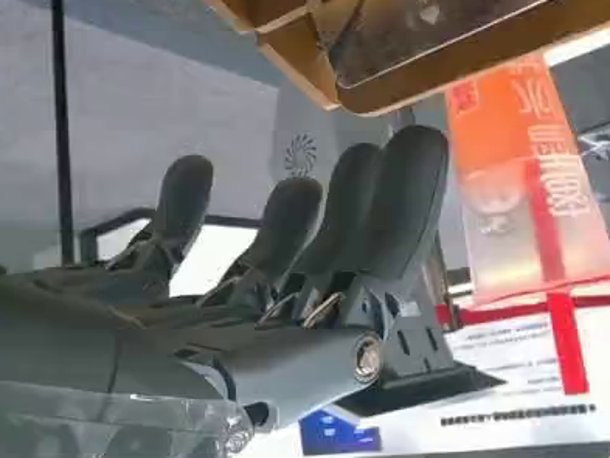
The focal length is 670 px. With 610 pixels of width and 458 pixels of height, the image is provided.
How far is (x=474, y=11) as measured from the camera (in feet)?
0.461

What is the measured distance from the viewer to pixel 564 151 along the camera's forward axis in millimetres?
368

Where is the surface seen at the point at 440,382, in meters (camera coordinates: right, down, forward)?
(0.254, 0.286, 1.264)

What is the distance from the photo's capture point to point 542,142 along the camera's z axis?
36.5cm

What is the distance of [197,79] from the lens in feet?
6.920

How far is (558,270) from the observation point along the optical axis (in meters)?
0.350

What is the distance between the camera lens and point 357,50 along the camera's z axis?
156 mm

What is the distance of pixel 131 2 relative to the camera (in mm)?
1677

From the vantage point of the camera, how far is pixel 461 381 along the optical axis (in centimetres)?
129.8

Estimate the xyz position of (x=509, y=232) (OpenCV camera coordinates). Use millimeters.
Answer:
(113, 1, 367)

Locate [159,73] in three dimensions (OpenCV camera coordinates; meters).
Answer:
(-0.442, -0.475, 2.035)

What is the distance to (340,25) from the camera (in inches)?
6.19
